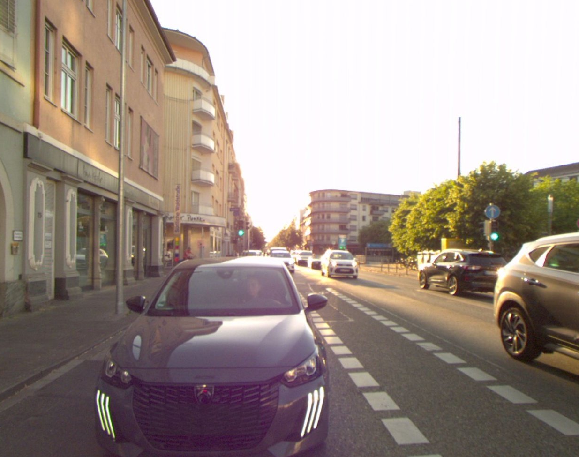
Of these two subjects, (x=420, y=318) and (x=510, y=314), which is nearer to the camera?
(x=510, y=314)

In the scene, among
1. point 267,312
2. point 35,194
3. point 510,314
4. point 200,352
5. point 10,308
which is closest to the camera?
point 200,352

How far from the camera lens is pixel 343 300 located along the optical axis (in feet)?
43.9

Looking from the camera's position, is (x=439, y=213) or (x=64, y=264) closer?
(x=64, y=264)

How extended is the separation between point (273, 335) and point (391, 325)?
592 cm

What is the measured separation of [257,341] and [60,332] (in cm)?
600

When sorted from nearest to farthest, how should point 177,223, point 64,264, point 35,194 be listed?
point 35,194
point 64,264
point 177,223

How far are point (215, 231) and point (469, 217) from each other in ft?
82.1

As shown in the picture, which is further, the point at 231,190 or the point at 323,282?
the point at 231,190

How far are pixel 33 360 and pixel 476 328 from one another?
26.0 feet

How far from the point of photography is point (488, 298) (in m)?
15.5

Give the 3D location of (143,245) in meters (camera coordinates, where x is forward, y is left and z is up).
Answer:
(18.34, 6.41, -0.79)

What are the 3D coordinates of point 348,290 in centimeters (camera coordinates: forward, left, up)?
(1672, -228, -245)

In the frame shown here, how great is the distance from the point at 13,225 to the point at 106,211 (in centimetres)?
700

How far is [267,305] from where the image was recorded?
473 cm

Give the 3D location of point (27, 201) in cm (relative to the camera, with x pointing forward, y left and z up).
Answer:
(888, 559, 55)

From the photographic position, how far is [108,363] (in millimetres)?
2992

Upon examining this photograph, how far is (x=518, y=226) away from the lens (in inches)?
1016

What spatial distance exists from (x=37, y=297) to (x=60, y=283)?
1.35 m

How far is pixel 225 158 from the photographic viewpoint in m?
53.8

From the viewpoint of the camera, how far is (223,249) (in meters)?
53.1

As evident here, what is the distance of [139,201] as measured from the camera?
16957mm

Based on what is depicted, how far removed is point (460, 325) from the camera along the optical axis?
356 inches
